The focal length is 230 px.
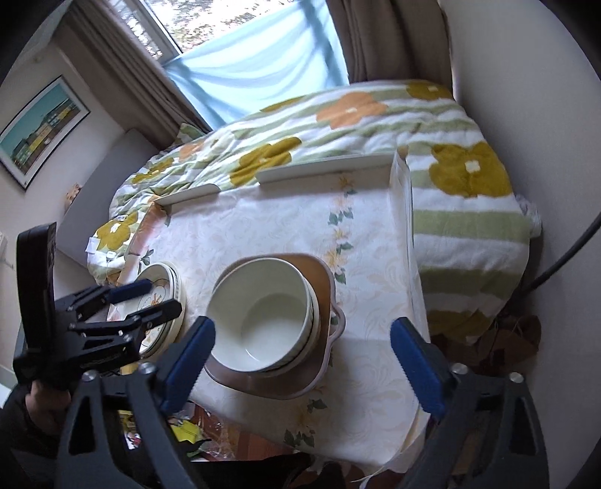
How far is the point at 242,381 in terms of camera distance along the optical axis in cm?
18.2

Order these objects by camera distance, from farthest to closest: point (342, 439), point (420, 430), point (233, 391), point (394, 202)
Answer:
1. point (394, 202)
2. point (233, 391)
3. point (342, 439)
4. point (420, 430)

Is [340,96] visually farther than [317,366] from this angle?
Yes

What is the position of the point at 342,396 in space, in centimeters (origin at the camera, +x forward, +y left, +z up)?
(20.1, -4.2, -14.3)

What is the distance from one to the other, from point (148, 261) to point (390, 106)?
918 mm

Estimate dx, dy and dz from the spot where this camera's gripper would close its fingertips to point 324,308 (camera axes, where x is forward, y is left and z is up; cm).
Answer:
(5.5, -1.8, -0.6)

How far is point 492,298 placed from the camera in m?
0.394

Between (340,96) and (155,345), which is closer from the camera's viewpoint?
(155,345)

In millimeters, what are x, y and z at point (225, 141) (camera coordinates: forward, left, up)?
(964, 360, 541)

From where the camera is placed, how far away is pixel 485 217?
38.1 cm

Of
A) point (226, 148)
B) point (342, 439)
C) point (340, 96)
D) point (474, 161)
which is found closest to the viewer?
point (342, 439)

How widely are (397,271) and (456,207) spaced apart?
0.323 m

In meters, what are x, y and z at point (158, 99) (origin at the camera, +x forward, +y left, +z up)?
(1.158, 1.046, 1.146)

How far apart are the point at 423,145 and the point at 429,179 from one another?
0.521 feet

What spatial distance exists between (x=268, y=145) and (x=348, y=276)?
2.388 feet

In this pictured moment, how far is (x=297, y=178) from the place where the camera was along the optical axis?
1.242ft

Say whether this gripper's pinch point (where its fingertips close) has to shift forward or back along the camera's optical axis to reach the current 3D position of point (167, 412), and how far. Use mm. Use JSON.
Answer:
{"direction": "back", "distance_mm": 74}

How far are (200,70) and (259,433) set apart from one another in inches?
71.29

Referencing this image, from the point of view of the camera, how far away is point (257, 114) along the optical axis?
0.986 meters

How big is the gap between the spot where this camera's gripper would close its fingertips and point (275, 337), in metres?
0.087

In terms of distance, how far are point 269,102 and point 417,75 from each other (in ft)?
3.077

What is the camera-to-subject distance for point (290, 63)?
1.055 metres

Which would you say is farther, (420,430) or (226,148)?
(226,148)

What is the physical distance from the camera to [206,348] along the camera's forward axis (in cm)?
9.8

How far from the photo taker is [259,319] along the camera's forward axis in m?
0.220

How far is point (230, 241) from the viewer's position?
37.3 cm

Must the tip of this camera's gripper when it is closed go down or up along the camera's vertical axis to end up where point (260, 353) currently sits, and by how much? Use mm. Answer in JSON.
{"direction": "down", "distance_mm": 55}
